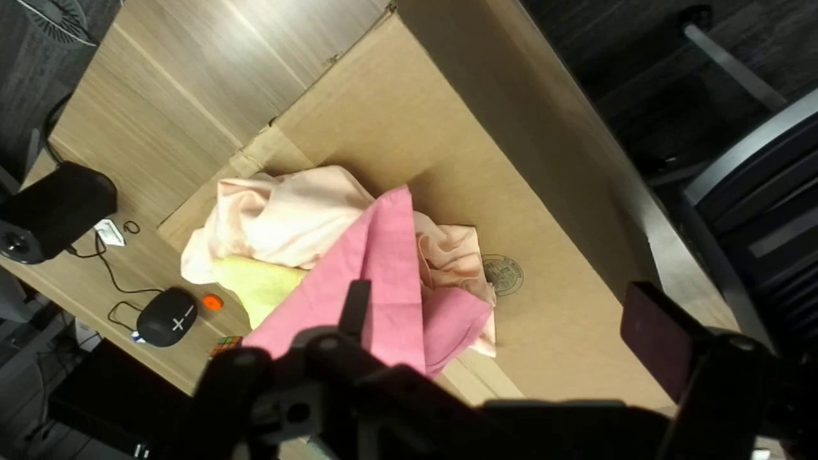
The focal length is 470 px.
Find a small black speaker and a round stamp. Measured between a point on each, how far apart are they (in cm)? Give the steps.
Small black speaker: pixel (167, 317), depth ≈ 94.8 cm
Round stamp: pixel (504, 275), depth ≈ 42.7 cm
Difference in the image plane ≈ 59.2 cm
Depth difference = 94.8 − 42.7 = 52.1 cm
Total distance = √(difference in the image plane² + depth difference²) = √(59.2² + 52.1²) = 78.9 cm
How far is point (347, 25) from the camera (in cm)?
59.8
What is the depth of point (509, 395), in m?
0.527
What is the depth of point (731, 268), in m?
0.690
